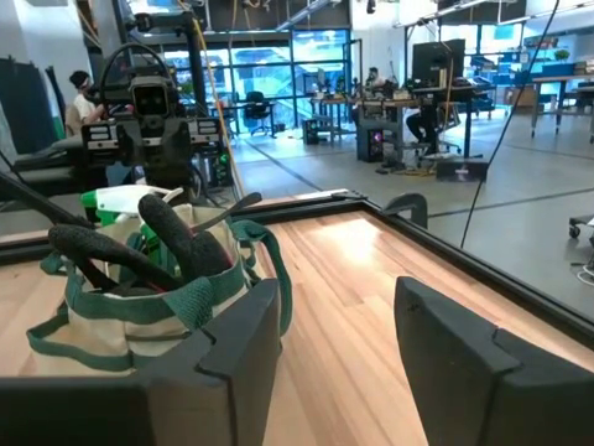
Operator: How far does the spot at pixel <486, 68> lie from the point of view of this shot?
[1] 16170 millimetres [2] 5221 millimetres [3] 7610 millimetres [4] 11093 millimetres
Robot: 2
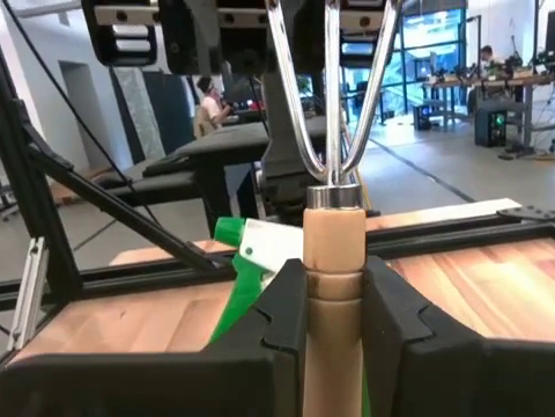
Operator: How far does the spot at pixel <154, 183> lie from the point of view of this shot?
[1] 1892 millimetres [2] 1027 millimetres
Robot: 2
